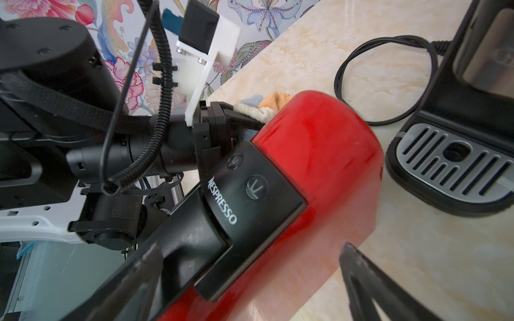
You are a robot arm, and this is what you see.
**Question:** How far is the cloth at pixel 261,108 from the end of the gripper fingers? Use mm. Use a full sentence.
**Answer:** Distance from the claw tips to the cloth at pixel 261,108 is estimated at 126 mm.

